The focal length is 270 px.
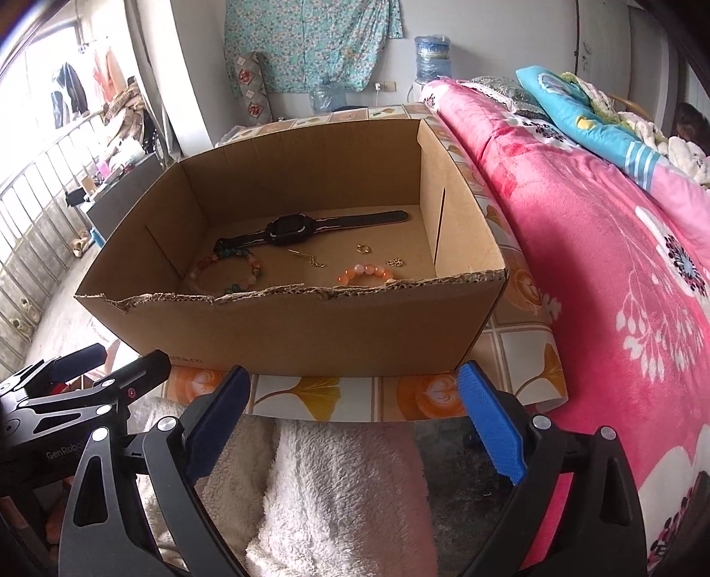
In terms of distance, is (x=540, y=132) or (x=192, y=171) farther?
(x=540, y=132)

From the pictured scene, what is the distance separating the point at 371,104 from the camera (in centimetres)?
176.2

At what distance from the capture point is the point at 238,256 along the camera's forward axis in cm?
29.8

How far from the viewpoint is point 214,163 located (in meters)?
0.275

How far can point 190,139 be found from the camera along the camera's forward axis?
1.451 meters

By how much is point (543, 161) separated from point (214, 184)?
1.544 ft

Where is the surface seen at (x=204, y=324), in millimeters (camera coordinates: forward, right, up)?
(138, -83, -17)

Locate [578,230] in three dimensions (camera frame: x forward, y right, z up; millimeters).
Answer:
(221, 252, 71)

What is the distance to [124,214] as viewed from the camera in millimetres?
1099

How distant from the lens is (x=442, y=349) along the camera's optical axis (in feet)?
0.511

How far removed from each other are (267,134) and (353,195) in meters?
0.125

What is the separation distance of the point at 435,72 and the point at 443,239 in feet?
6.372

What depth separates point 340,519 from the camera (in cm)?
15.4

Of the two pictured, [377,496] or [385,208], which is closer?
[377,496]

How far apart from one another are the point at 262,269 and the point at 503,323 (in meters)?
0.242

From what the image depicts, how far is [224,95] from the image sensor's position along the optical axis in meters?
1.481

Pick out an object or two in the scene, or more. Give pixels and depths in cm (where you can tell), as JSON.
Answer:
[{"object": "small orange bead bracelet", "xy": [364, 270]}, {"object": "thin gold chain", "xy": [310, 257]}, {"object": "multicoloured bead bracelet", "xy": [231, 273]}, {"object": "black watch", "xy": [293, 231], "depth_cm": 29.1}, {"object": "open cardboard box", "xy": [311, 329], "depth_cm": 13.6}, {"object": "pink bed", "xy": [621, 266]}]

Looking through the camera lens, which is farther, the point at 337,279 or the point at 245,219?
the point at 245,219
